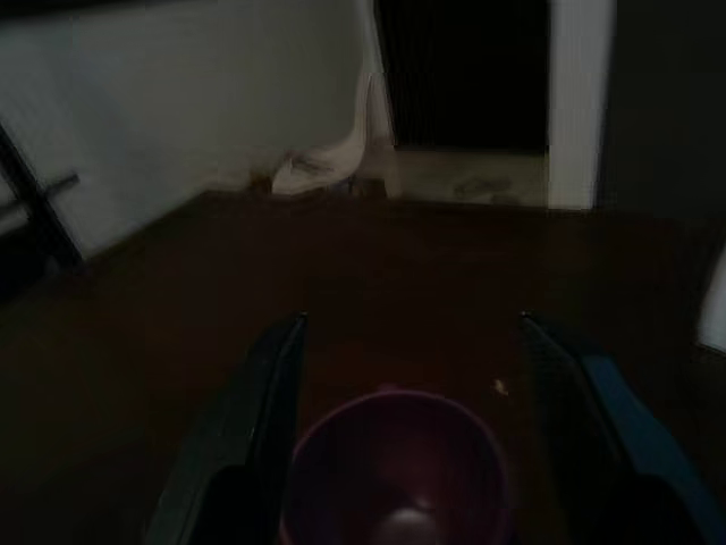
What's the distance from my viewpoint to the surface at (616,57)?
Options: 1.143 metres | 2.066 metres
1.143 metres

How far away does the surface at (236,403) sit from the point where this was shot?
Options: 0.075 metres | 0.319 metres | 0.121 metres | 0.197 metres
0.075 metres

Depth of the surface at (295,357) minus depth of the surface at (199,453)?
0.021 metres.

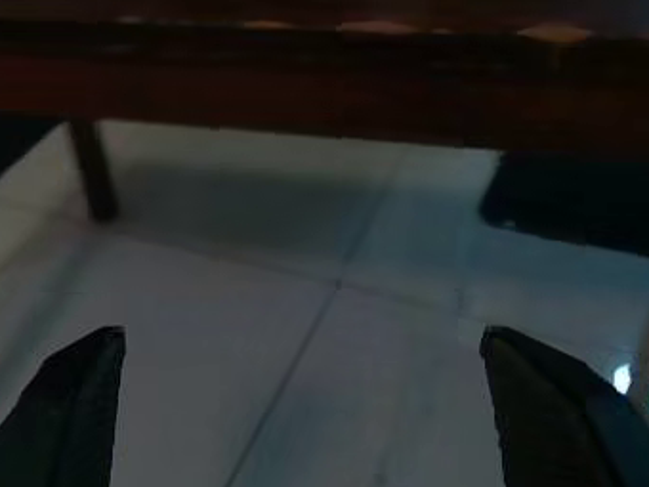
What's the distance from my viewpoint to the surface at (254,438)?
Options: 1.837 metres | 6.581 metres | 0.971 metres | 3.477 metres
0.971 metres

How far away does the surface at (478,125) sit from the point where this was shot?
Options: 0.368 metres | 0.213 metres
0.368 metres

Depth of the surface at (430,121) minus depth of the surface at (58,434)?
Options: 0.180 metres | 0.295 metres | 0.110 metres
0.295 metres

